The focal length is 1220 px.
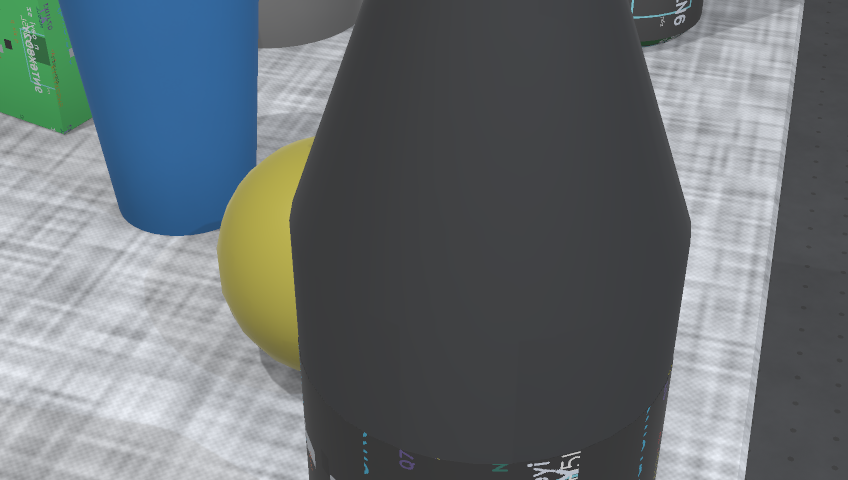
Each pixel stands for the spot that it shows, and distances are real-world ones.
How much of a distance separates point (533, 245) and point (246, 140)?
0.887 ft

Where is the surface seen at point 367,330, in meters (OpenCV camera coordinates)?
(-0.008, 0.012, 0.166)

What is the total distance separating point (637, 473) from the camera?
0.621 feet

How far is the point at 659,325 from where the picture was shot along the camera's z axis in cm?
17.3

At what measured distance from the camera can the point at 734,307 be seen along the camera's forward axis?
15.24 inches

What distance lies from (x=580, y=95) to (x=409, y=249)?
1.16 inches

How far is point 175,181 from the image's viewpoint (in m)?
0.405

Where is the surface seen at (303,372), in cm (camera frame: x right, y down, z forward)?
(-1.9, 2.1, 19.1)

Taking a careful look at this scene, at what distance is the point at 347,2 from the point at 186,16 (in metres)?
0.187

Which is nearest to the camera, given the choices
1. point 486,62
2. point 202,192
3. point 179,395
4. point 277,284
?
point 486,62

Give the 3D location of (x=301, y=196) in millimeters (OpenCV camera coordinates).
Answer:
(-18, -6, 177)

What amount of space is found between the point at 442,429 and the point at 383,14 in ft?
0.188

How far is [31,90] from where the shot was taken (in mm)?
473

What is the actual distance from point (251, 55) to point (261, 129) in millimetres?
83

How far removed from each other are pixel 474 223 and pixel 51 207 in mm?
312

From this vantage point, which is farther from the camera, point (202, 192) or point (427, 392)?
point (202, 192)

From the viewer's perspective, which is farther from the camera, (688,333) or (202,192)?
(202,192)

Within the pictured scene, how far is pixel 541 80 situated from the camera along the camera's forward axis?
0.496 feet

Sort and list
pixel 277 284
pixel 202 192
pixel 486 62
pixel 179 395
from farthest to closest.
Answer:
pixel 202 192, pixel 179 395, pixel 277 284, pixel 486 62

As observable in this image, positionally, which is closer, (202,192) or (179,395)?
(179,395)

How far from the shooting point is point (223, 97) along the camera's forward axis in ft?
1.291

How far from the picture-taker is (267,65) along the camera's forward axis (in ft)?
1.723

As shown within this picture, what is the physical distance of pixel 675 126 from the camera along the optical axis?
0.481 metres
